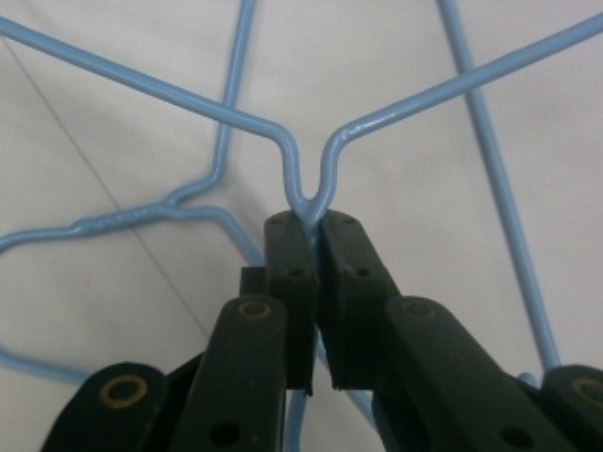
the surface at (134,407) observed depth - 5.0 cm
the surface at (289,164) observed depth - 9.3 cm
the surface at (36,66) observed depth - 14.4 cm
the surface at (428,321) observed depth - 6.9 cm
